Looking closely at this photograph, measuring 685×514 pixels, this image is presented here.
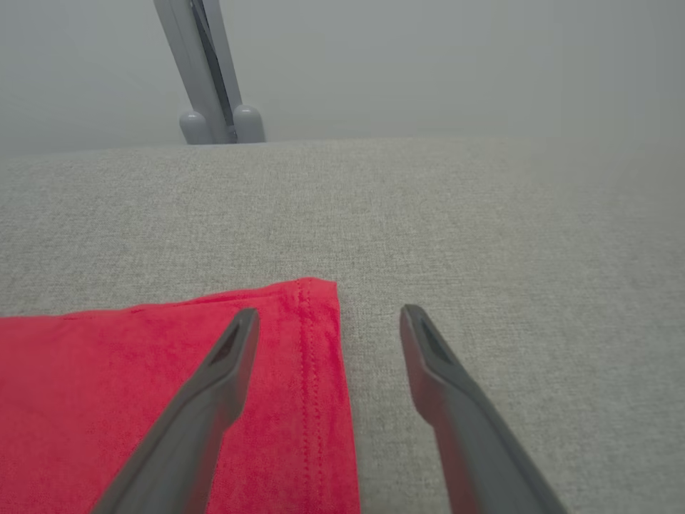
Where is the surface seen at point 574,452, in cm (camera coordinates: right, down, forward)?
(8.0, 6.8, 11.9)

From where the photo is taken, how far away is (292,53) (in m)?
0.446

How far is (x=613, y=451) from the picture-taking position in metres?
0.119

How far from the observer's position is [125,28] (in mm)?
411

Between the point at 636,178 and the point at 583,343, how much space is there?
138 mm

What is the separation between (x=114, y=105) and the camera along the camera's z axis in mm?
478

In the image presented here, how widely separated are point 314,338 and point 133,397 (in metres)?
0.072

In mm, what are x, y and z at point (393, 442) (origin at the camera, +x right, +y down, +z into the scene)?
(17, 64, 117)

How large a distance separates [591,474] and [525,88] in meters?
0.491

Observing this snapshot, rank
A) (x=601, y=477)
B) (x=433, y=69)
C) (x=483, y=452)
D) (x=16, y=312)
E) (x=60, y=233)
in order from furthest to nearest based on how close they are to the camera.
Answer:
(x=433, y=69) > (x=60, y=233) > (x=16, y=312) > (x=601, y=477) > (x=483, y=452)

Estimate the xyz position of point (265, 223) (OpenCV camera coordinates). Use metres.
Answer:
(-0.041, -0.018, 0.188)

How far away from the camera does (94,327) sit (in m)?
0.142

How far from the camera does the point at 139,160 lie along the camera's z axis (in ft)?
0.765

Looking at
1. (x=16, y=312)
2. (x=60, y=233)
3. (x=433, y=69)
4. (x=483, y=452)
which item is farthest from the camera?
(x=433, y=69)

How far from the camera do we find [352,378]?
13.1 cm

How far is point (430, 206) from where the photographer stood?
198 millimetres

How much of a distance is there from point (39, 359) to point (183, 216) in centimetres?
9.4

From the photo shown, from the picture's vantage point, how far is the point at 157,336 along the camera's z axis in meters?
0.141

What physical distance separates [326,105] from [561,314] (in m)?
0.428

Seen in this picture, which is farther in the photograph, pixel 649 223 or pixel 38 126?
pixel 38 126

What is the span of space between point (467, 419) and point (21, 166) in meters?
0.309

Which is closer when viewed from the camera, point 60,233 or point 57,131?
point 60,233
